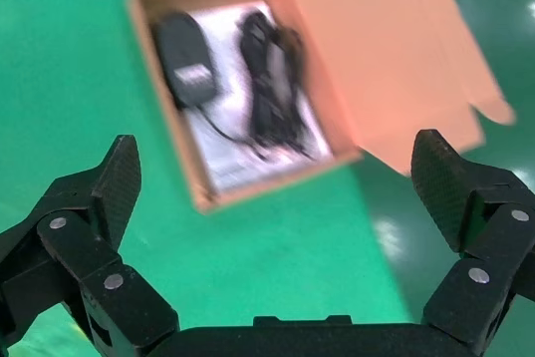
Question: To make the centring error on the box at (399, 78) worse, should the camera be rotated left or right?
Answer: Left

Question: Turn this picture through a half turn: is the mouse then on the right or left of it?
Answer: Right

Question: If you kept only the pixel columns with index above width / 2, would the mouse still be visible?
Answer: No

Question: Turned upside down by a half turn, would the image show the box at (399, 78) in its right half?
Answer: No

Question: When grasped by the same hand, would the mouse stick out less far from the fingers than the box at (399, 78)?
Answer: Yes

